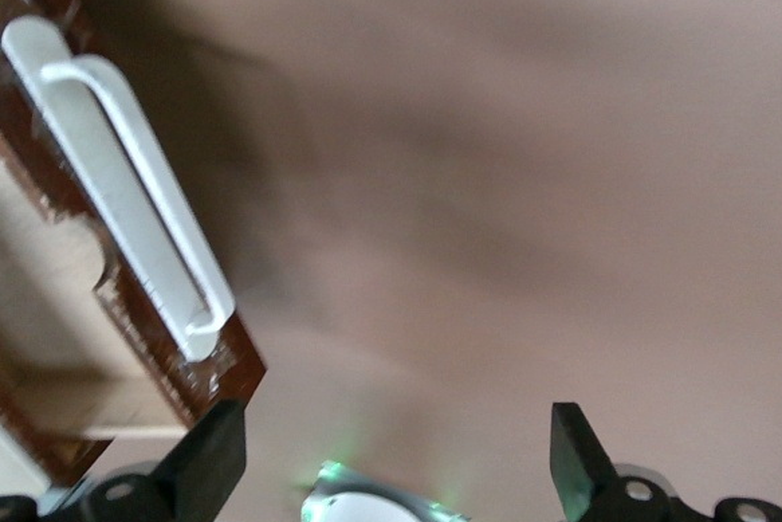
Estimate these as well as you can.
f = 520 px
From the wrist camera, does the handle at pixel (128, 204) show up left or right of the gripper?
left

gripper pushed 0.07 metres where it points... still short of the handle at pixel (128, 204)? Answer yes or no.
Yes.

To point my fingers straight at the handle at pixel (128, 204), up or down in my image?
up

